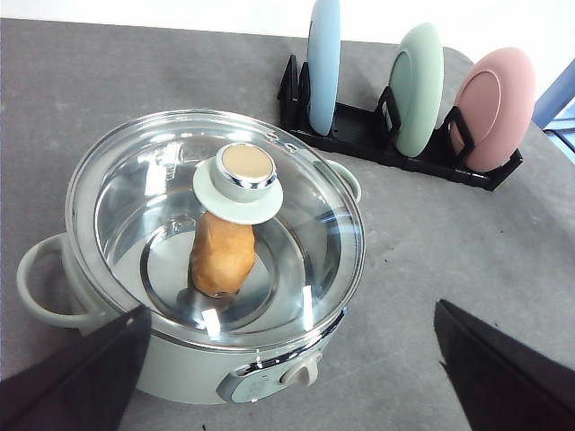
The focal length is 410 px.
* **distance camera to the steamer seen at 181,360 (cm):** 27.6
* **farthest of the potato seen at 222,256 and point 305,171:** point 305,171
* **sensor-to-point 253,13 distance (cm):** 78.9
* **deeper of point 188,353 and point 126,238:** point 126,238
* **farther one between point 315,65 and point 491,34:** point 491,34
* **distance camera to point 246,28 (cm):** 80.7
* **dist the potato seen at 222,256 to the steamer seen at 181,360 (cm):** 10.1
